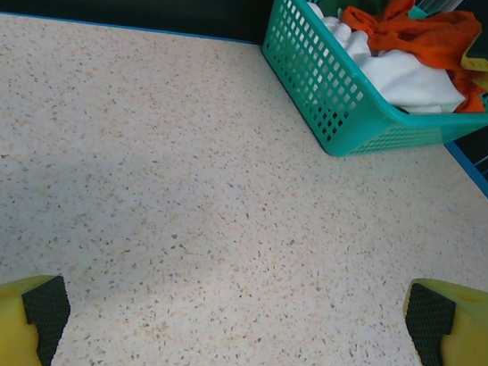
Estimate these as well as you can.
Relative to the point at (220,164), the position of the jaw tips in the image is lower.
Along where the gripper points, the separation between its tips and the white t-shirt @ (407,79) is 0.322 m.
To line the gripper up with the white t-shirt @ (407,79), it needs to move 0.191 m right.
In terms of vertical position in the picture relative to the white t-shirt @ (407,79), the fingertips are further down.
